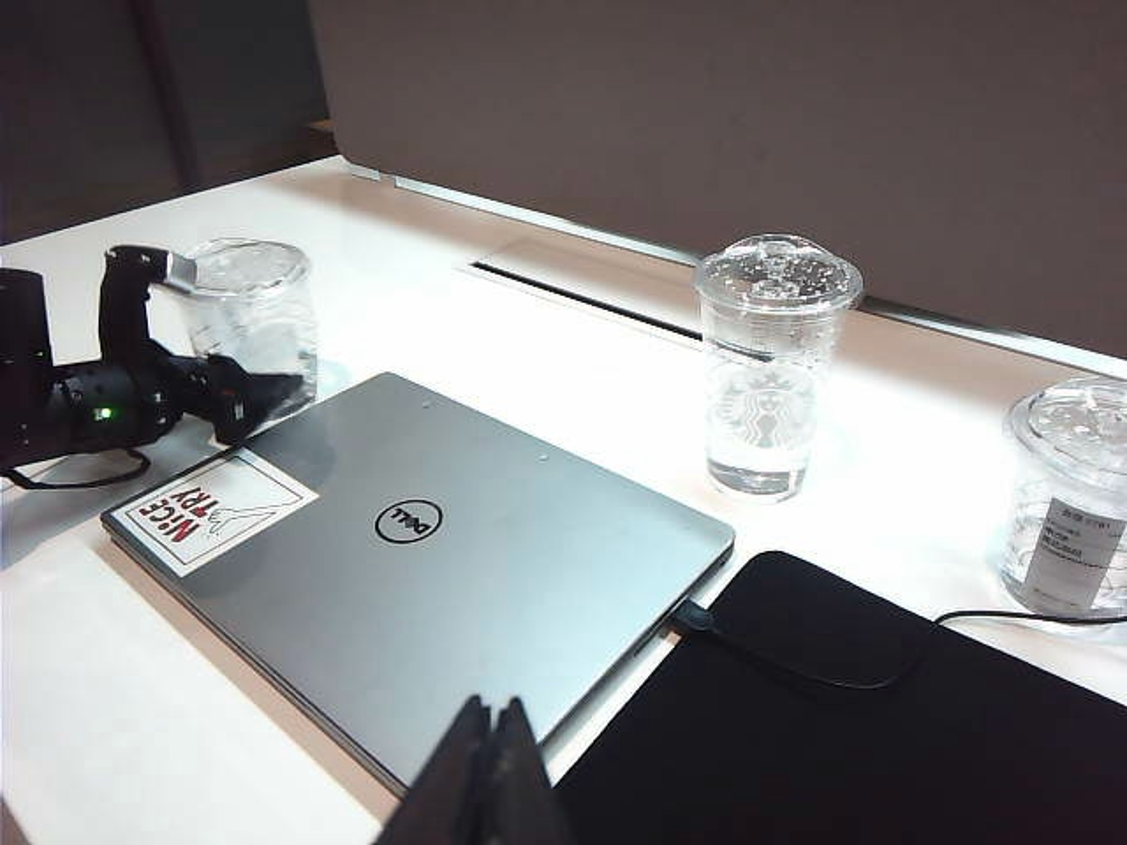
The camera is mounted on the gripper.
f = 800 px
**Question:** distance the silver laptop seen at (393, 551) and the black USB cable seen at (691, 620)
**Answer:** roughly 17.6 cm

